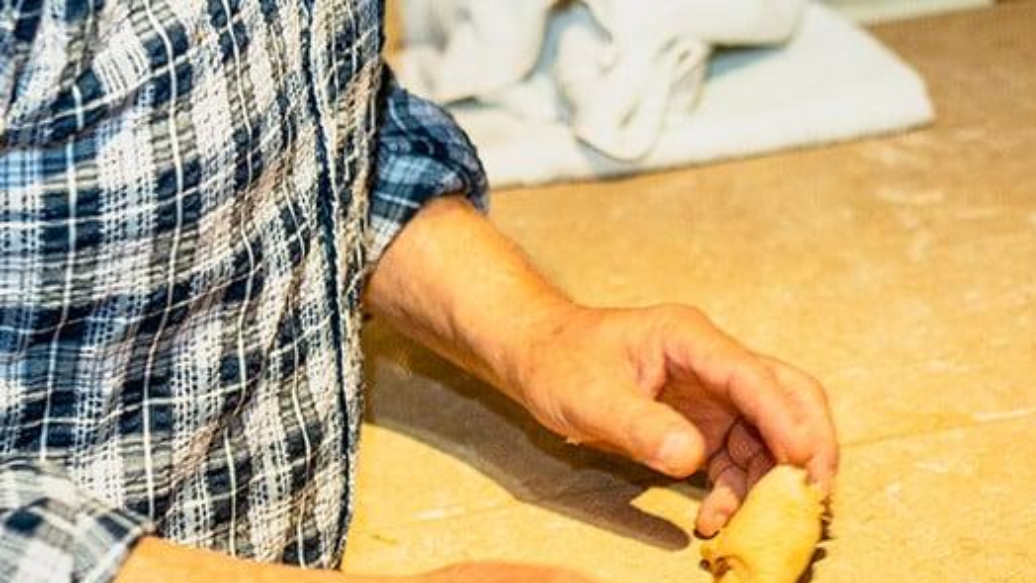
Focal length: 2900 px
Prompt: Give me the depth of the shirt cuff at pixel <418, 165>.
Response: about 45.7 in

